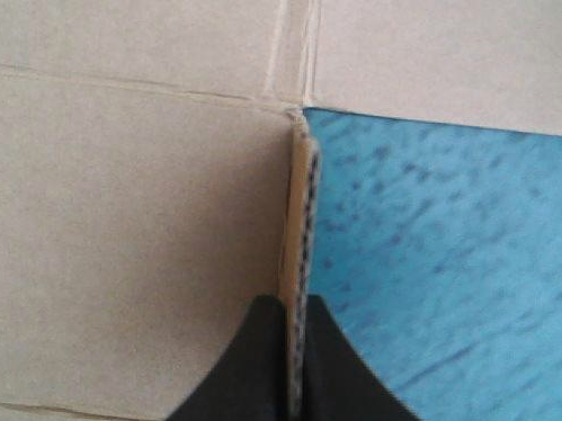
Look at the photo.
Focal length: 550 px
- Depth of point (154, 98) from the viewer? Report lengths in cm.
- 16.1 centimeters
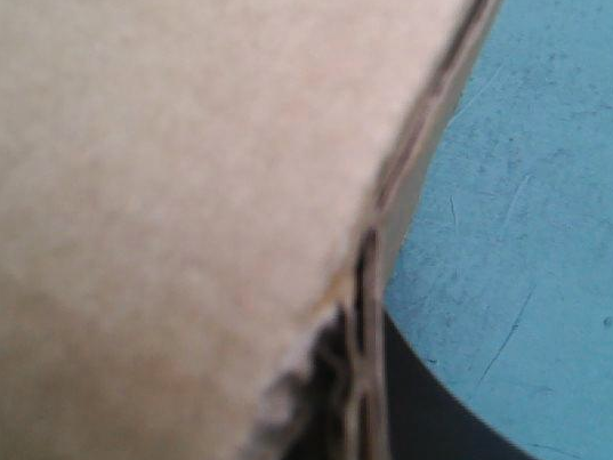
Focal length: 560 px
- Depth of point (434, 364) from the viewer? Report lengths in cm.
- 23.2 centimeters
